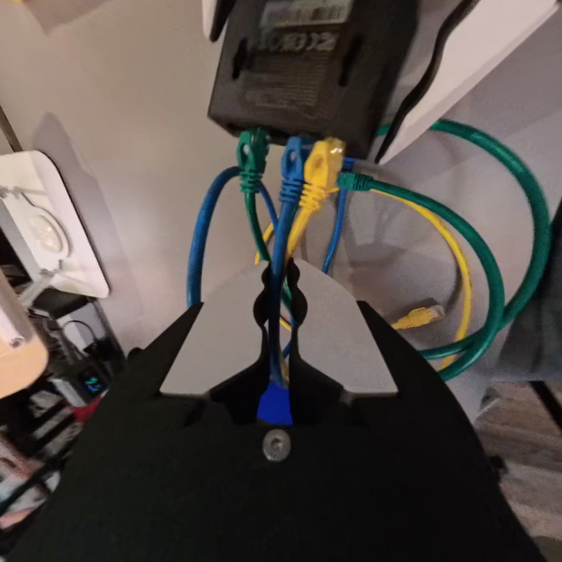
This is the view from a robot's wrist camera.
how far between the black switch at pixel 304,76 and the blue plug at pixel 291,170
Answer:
about 0.034 metres
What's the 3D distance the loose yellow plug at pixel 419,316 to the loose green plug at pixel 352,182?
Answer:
about 0.155 metres
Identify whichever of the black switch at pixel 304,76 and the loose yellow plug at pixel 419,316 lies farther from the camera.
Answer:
the loose yellow plug
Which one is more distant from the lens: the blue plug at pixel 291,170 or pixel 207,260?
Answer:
pixel 207,260
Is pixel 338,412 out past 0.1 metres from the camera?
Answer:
no
